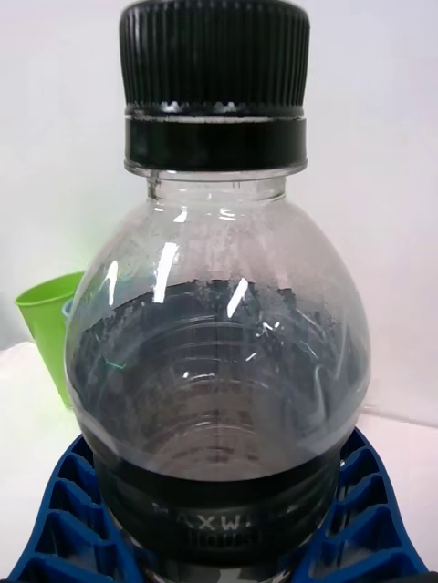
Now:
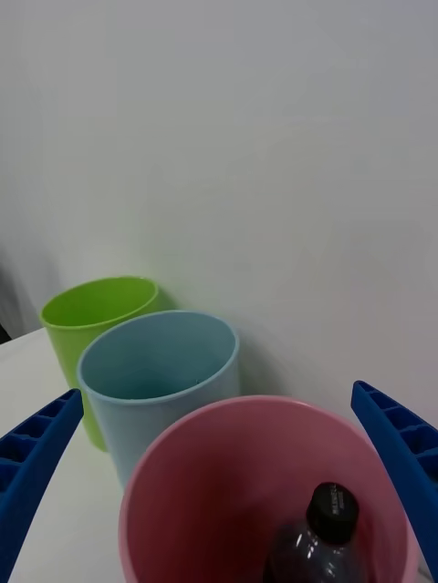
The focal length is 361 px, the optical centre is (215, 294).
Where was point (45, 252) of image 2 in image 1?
out of view
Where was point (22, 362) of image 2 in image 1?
out of view
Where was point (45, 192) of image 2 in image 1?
out of view
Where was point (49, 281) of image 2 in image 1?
out of view
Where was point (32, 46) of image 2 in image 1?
out of view
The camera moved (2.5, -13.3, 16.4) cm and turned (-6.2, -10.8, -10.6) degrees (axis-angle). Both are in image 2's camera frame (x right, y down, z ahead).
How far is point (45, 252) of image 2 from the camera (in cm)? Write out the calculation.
Match in image 1: out of view, so can't triangulate
Estimated depth ≈ 90.4 cm
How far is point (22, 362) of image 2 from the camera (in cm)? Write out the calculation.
Match in image 1: out of view, so can't triangulate
Estimated depth ≈ 80.0 cm
